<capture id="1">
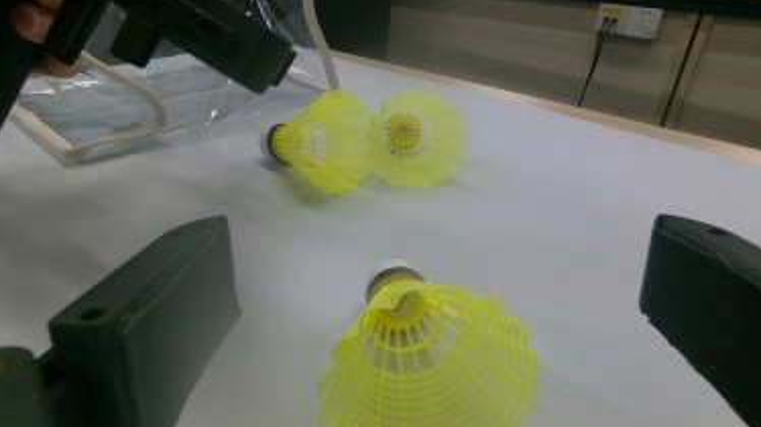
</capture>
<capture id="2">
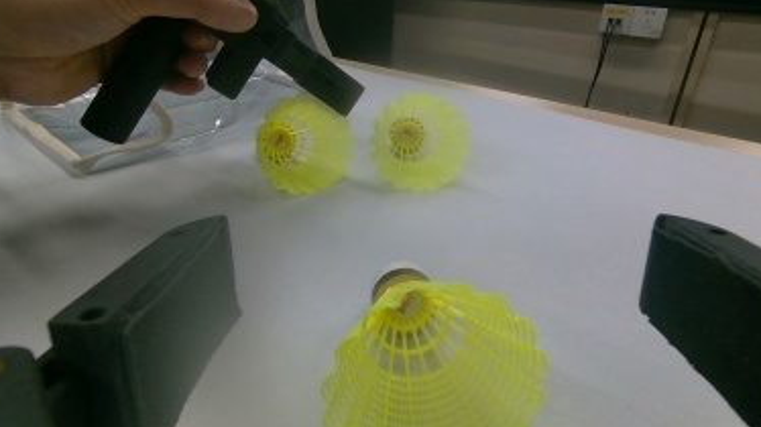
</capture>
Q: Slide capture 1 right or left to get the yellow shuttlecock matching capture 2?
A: left
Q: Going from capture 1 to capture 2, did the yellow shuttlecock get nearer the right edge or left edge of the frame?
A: left edge
